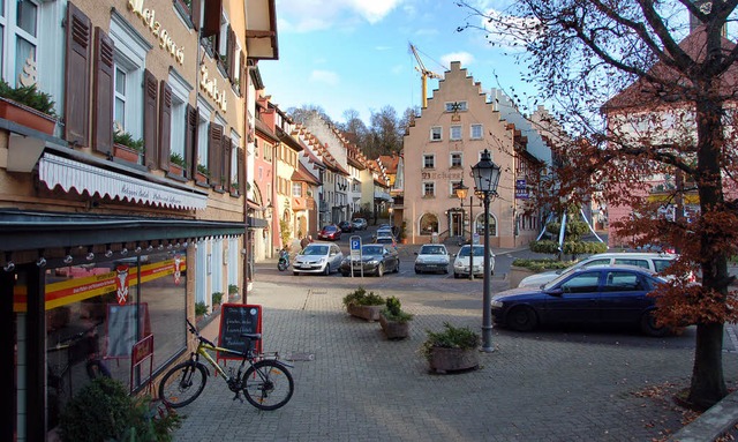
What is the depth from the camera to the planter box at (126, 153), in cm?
730.1
